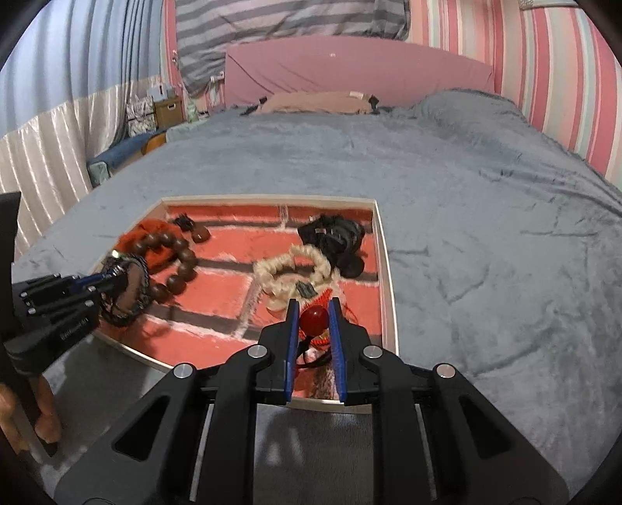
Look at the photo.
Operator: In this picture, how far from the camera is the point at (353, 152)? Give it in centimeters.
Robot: 55.4 centimeters
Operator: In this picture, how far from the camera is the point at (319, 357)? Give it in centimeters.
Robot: 16.2 centimeters
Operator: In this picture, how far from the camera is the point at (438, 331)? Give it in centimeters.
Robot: 18.4 centimeters
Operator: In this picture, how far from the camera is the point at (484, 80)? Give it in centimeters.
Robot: 103.6 centimeters
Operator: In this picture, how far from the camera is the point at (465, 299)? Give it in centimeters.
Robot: 20.7 centimeters
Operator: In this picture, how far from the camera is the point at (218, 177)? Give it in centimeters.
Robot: 46.5 centimeters
